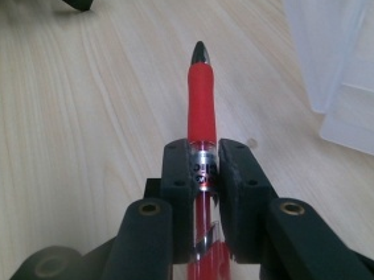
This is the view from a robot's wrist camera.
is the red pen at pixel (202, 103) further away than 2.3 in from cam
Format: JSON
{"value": true}
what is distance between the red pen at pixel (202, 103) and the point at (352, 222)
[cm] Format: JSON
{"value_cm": 9.0}
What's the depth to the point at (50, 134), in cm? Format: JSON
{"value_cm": 18.3}
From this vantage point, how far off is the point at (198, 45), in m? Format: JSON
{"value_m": 0.138}
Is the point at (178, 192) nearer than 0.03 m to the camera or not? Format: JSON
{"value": false}
